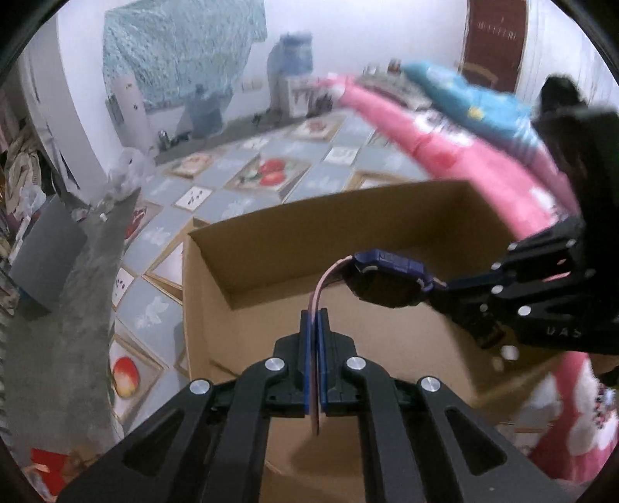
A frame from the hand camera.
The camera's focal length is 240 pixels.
distance camera to the pink blanket near (445, 135): 17.7 inches
point (237, 242) distance from lens: 8.4 inches
distance the wristwatch near (389, 277) to the blue pillow near (476, 101): 30.3 inches
deeper object, the wristwatch near (389, 277) vs the blue pillow near (476, 101): The blue pillow
point (119, 300) depth from viewpoint: 10.3 inches
farther item, point (188, 209) vs the tiled mat near (248, 170): The tiled mat near (248, 170)
depth of the open cardboard box near (387, 201): 8.6 inches
